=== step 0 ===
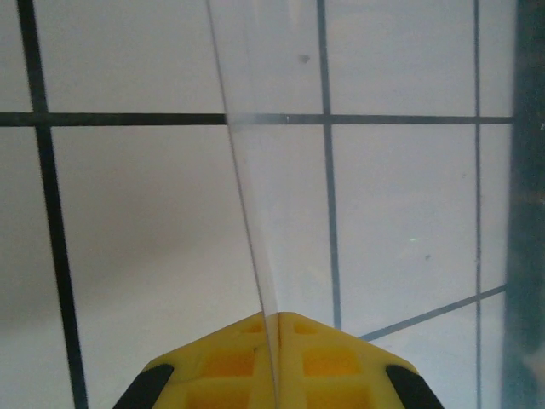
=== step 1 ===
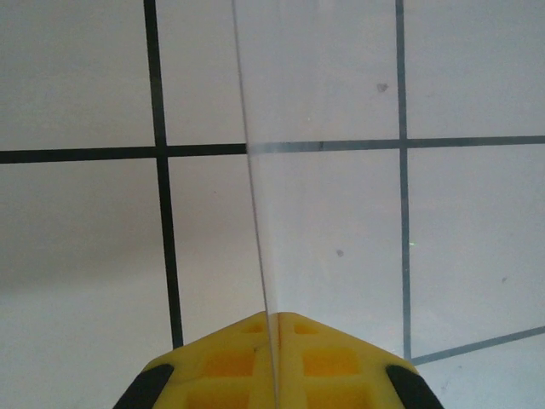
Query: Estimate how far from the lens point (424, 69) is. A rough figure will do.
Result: Approximately 15 cm.
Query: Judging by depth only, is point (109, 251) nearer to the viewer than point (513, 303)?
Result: Yes.
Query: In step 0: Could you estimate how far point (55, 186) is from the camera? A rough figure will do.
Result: Approximately 10 cm.
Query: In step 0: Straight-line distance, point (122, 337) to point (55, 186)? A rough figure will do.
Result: Approximately 5 cm.
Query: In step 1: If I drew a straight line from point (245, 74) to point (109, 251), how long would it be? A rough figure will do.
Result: Approximately 8 cm.
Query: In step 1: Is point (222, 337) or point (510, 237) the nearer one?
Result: Point (222, 337).
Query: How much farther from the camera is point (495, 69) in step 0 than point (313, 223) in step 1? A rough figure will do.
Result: 5 cm.
